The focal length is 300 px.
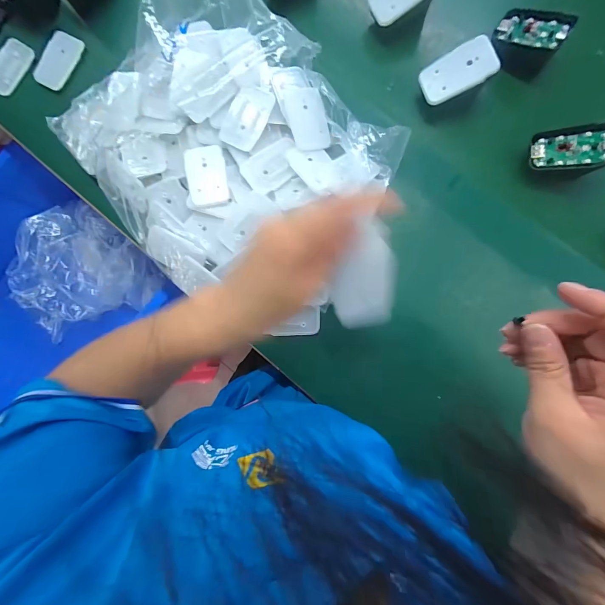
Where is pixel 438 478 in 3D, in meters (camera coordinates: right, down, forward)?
(0.134, 0.173, 0.296)

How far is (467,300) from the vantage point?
0.332 meters

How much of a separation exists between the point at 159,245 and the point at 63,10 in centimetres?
34.8

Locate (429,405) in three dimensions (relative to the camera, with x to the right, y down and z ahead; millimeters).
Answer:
(136, 110, 320)

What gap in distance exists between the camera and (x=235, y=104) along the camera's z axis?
1.107 ft

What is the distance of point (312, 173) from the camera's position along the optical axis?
1.049 ft

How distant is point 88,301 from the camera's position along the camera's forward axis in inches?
23.03

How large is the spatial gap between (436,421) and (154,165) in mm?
420

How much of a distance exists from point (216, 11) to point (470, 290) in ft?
1.232

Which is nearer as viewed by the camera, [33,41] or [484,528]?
[484,528]

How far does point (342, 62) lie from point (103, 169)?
11.83 inches

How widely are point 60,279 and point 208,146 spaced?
1.393 feet

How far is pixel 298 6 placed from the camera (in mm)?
371

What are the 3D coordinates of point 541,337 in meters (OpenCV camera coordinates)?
(0.145, 0.021, 0.182)

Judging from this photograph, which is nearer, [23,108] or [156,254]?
[156,254]

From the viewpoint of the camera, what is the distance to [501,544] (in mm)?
264

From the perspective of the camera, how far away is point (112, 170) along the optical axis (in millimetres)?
320

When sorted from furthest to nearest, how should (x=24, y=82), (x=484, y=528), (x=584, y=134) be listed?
(x=24, y=82) → (x=584, y=134) → (x=484, y=528)

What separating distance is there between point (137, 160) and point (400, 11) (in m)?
0.332

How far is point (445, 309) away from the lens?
33.4 cm

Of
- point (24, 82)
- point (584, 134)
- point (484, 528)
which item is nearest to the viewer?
point (484, 528)

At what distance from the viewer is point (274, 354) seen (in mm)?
342
